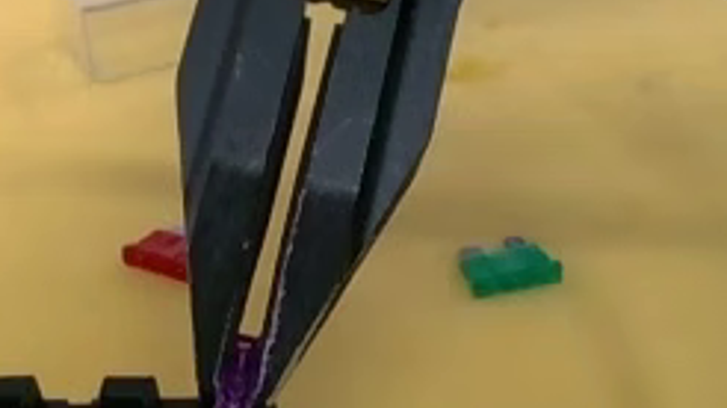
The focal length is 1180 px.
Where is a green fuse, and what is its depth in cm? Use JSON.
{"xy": [512, 267], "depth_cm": 23.2}
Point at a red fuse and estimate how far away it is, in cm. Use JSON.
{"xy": [158, 252], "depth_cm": 24.6}
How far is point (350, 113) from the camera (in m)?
0.154
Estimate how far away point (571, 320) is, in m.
0.222
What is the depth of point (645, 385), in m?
0.205
